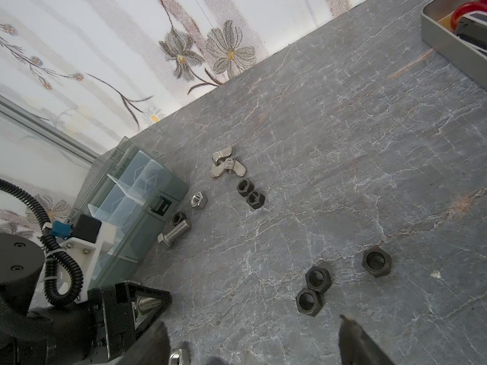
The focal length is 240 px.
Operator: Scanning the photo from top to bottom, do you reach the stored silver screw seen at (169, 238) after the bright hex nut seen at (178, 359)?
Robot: no
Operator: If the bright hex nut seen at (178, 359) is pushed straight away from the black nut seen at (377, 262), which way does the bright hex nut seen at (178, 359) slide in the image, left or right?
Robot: left
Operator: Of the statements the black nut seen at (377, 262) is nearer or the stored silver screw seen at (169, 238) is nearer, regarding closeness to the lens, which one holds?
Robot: the black nut is nearer
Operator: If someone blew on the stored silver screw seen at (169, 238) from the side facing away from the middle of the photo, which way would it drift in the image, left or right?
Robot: right
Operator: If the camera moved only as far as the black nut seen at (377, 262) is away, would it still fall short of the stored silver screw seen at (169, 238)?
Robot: yes
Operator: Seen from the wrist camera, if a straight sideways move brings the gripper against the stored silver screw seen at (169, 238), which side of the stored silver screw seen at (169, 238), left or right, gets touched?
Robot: right
